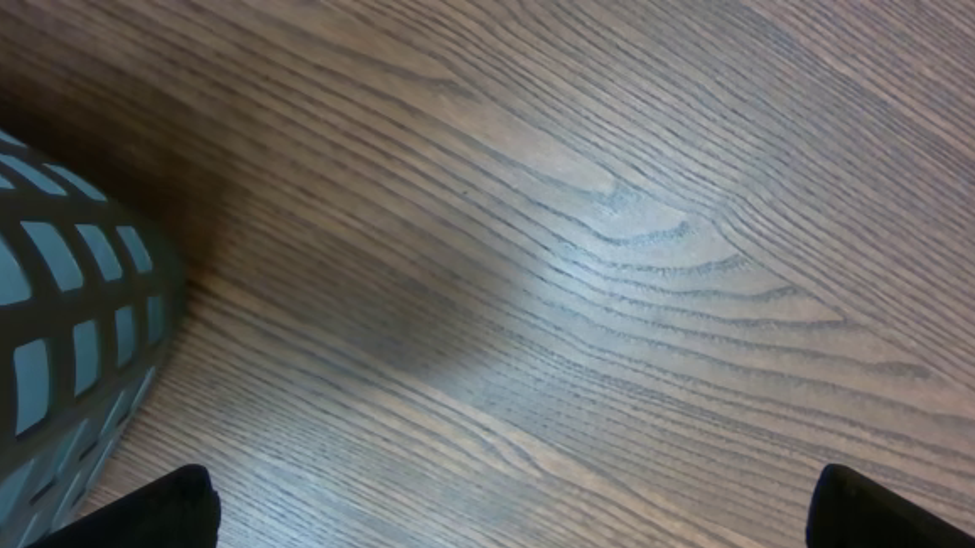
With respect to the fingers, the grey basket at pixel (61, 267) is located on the left.
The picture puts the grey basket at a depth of 13.7 cm.
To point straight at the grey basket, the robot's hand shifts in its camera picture up.
